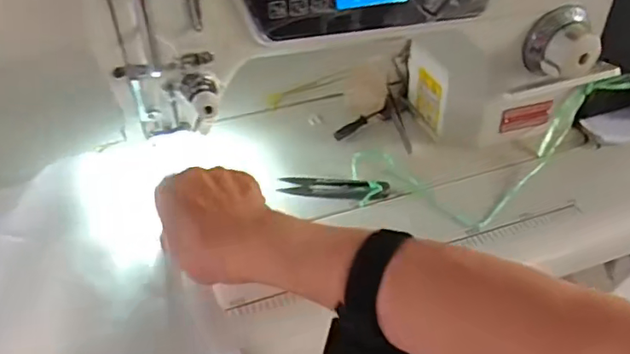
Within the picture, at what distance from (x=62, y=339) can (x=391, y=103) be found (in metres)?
0.373

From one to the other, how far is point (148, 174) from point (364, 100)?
8.77 inches

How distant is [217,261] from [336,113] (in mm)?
263

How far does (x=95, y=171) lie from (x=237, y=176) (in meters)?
0.140

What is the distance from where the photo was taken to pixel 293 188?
0.501m

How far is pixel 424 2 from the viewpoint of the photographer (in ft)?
1.392

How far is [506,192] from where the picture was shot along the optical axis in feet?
1.607

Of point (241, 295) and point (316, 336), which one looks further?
point (241, 295)

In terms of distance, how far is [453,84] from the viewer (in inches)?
19.84

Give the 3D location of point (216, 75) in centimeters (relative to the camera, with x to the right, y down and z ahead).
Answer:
(-7.2, -7.5, 42.6)

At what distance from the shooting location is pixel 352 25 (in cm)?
42.2

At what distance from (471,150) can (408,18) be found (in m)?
0.157

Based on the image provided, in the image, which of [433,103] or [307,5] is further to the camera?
[433,103]

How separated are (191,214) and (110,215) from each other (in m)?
0.098

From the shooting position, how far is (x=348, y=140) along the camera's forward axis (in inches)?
21.82

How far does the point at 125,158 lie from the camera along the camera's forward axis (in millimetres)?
503

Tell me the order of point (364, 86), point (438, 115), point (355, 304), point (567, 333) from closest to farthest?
point (567, 333) < point (355, 304) < point (438, 115) < point (364, 86)

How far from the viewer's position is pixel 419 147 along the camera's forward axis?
0.527m

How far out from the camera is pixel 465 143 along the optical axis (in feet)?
1.751

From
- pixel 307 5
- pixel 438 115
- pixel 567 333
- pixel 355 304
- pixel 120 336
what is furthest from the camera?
pixel 438 115

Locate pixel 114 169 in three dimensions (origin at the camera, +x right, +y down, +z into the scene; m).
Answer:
(-0.168, -0.006, 0.484)

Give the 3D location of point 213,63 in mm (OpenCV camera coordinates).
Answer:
(-73, -82, 415)
